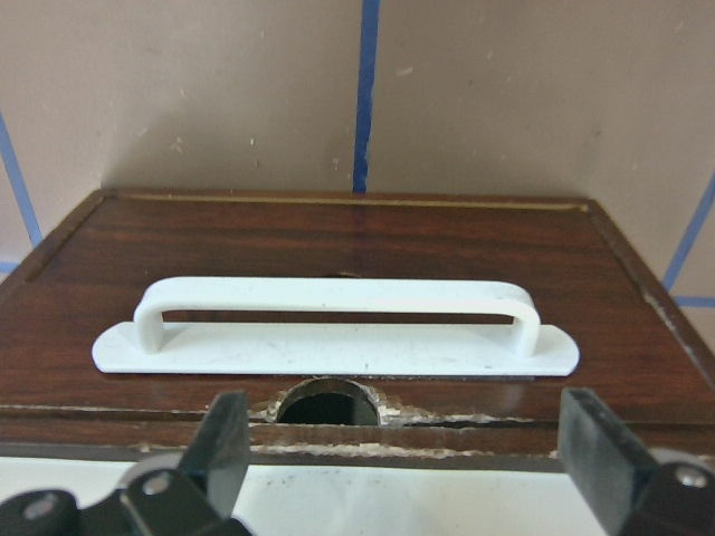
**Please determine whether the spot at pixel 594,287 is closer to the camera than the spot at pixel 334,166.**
Yep

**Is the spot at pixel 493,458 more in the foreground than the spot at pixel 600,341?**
Yep

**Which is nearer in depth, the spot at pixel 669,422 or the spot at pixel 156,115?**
The spot at pixel 669,422

